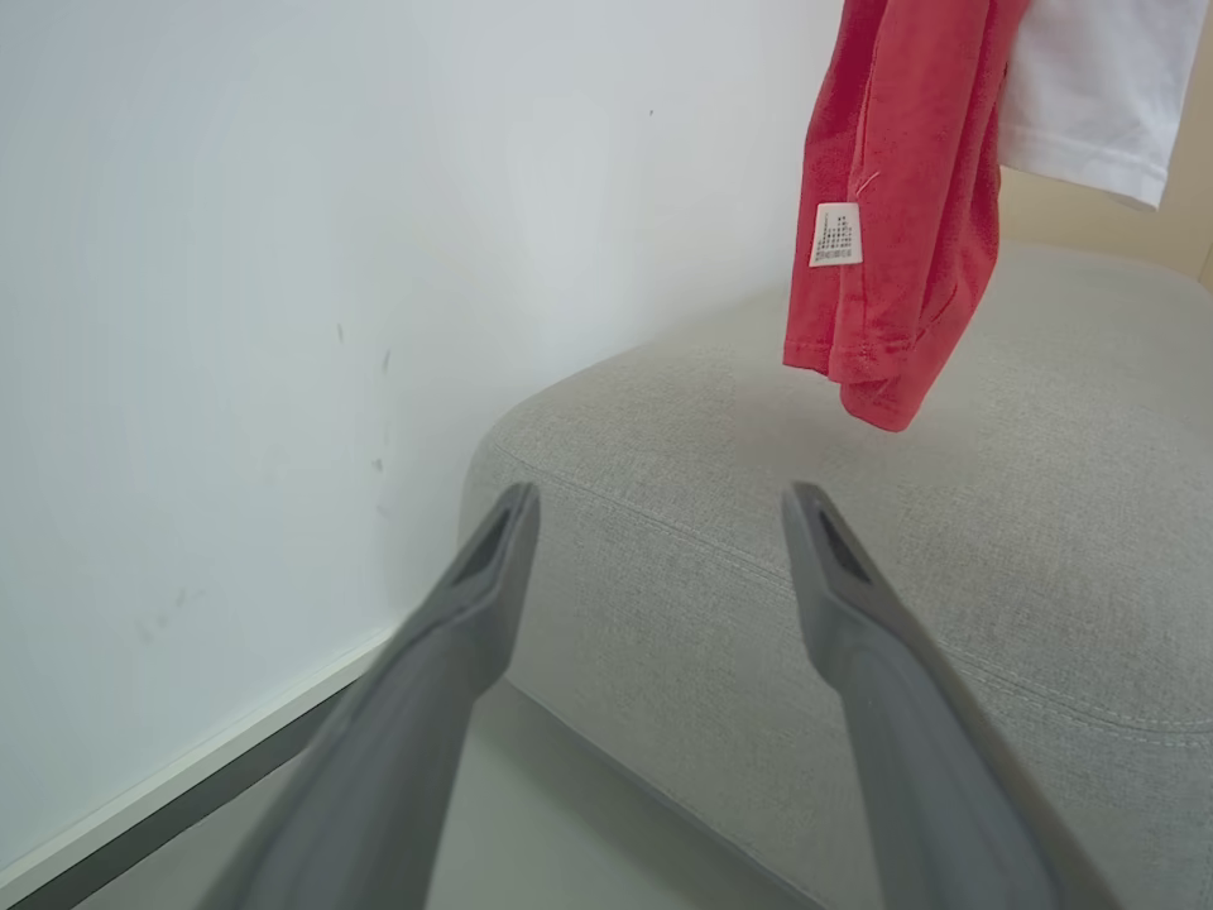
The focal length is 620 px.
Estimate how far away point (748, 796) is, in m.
0.390
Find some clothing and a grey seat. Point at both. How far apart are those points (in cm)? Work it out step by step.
Clothing: at (1101, 65), depth ≈ 26.5 cm
Grey seat: at (1050, 513), depth ≈ 36.4 cm
Gap across the image ≈ 21.0 cm
Depth gap = 36.4 − 26.5 = 9.9 cm
Total distance = √(gap across the image² + depth gap²) = √(21.0² + 9.9²) = 23.2 cm
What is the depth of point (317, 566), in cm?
55.9
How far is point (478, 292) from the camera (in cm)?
59.9
